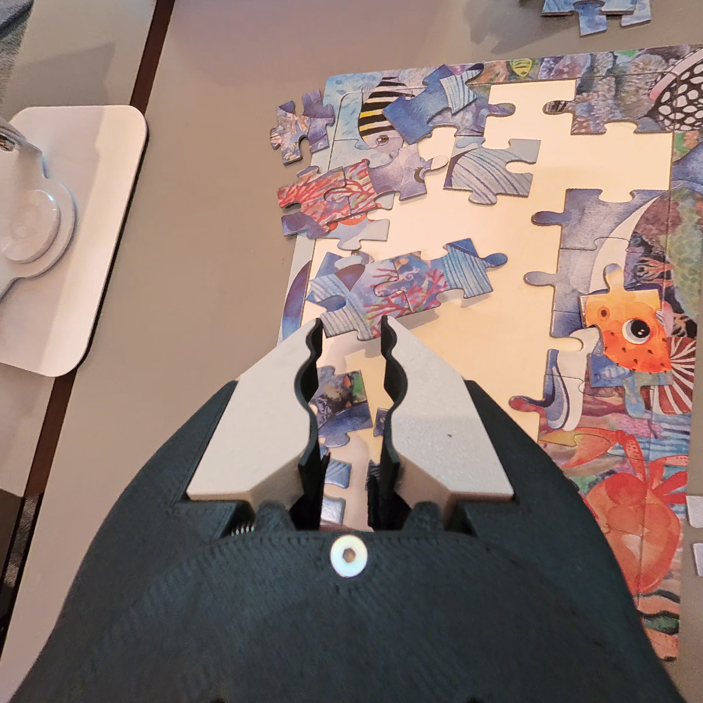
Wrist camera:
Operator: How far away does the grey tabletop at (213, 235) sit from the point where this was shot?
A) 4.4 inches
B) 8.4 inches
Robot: B
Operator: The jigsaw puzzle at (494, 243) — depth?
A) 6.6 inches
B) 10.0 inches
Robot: A
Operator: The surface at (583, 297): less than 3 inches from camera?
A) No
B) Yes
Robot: A
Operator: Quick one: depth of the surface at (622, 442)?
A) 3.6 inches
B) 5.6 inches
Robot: B
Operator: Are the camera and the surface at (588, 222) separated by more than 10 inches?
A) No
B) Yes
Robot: A
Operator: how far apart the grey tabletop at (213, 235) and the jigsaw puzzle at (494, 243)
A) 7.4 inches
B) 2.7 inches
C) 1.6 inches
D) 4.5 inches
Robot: A
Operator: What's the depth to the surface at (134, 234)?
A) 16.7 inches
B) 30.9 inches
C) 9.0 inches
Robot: C
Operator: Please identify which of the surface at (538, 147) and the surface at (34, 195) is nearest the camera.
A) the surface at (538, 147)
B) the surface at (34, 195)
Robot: A
